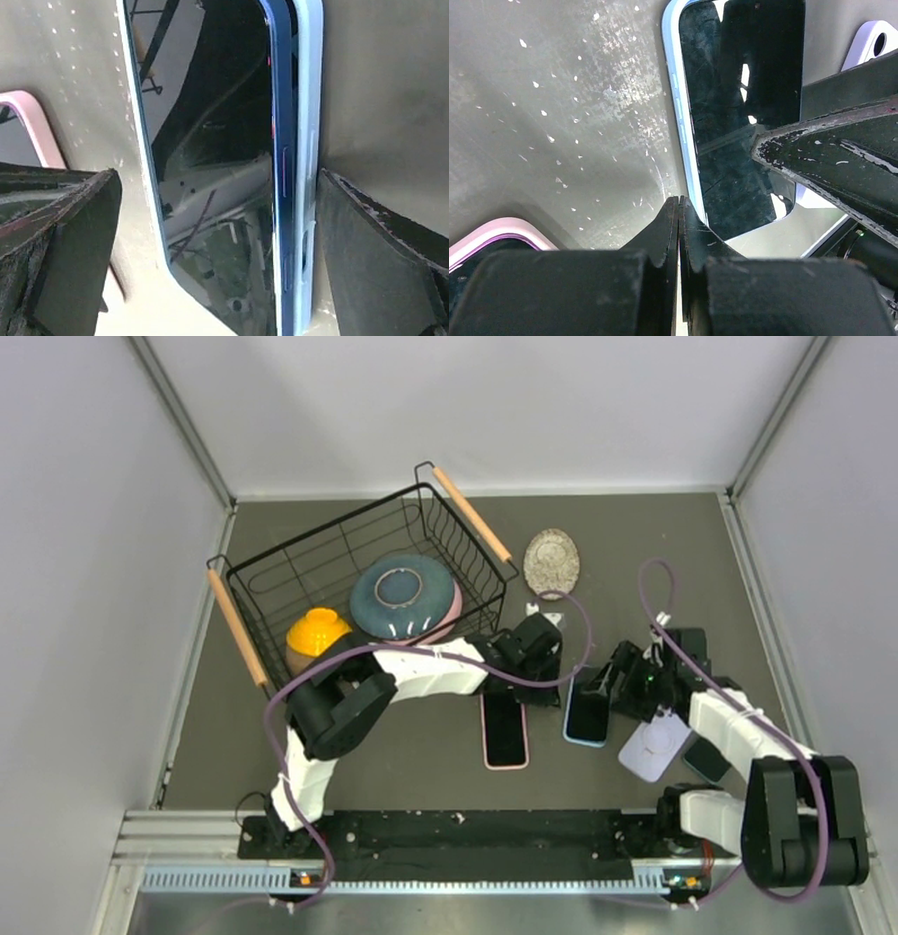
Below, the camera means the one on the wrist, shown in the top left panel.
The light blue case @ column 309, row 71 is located 5 cm from the end effector's fingertips.
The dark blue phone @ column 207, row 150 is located 1 cm from the end effector's fingertips.
